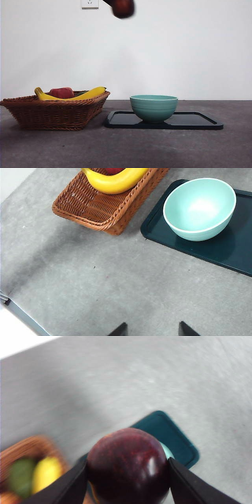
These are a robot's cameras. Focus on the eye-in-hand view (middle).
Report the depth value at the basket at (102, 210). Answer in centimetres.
About 50.2 cm
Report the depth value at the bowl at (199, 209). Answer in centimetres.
About 40.3 cm
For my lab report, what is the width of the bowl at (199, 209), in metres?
About 0.122 m
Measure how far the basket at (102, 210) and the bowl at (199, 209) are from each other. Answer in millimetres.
About 234 mm
